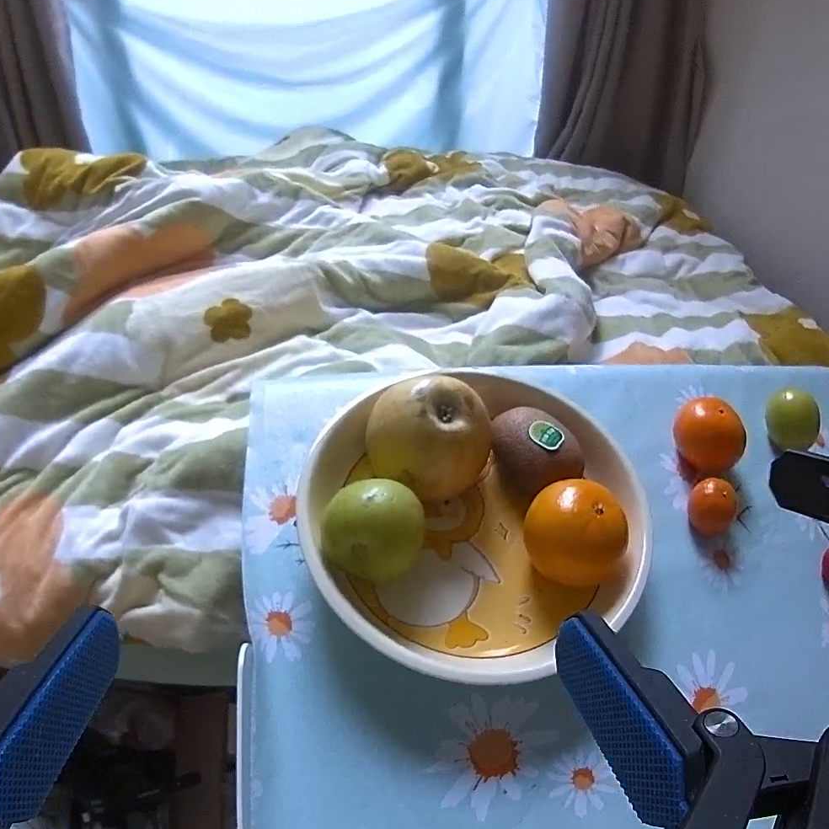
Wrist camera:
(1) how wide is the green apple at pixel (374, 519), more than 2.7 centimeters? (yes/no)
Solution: Yes
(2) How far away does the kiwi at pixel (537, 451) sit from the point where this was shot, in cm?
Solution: About 28.0 centimeters
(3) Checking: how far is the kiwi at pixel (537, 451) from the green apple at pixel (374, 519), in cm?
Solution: About 10.7 centimeters
